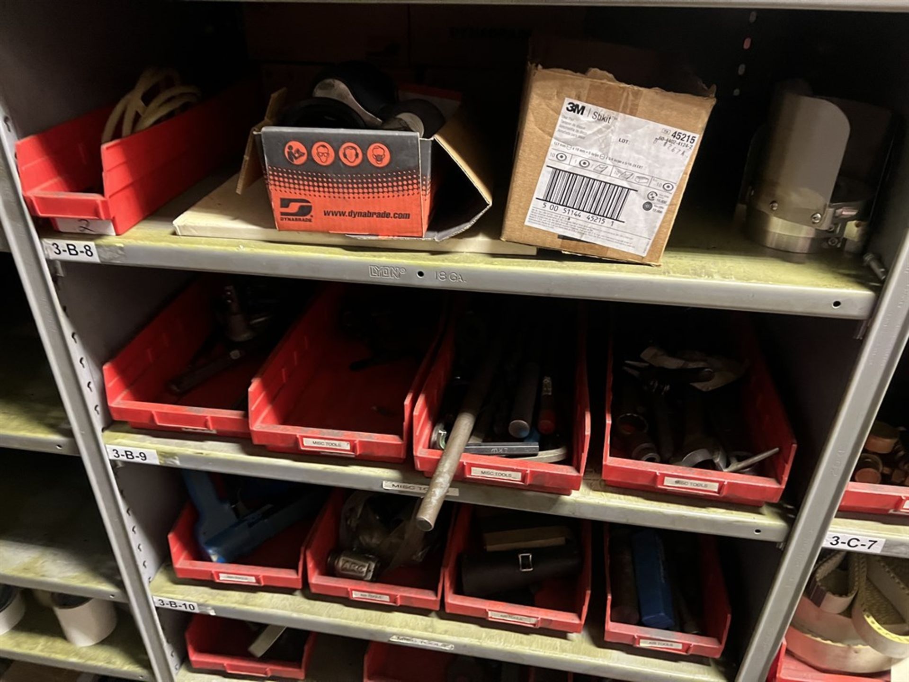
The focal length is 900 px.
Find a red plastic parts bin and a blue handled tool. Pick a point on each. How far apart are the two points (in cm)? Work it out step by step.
Red plastic parts bin: at (128, 163), depth ~ 100.3 cm
Blue handled tool: at (653, 580), depth ~ 124.2 cm
Gap across the image ~ 82.8 cm
Depth gap = 124.2 - 100.3 = 23.9 cm
Straight-line distance = sqrt(gap across the image**2 + depth gap**2) = sqrt(82.8**2 + 23.9**2) = 86.2 cm
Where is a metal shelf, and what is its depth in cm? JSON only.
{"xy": [678, 277], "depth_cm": 90.5}
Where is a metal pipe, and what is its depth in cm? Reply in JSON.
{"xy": [458, 435], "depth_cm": 104.8}
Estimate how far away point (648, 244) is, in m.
0.907
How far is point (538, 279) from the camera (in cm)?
92.7
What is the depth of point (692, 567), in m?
1.335
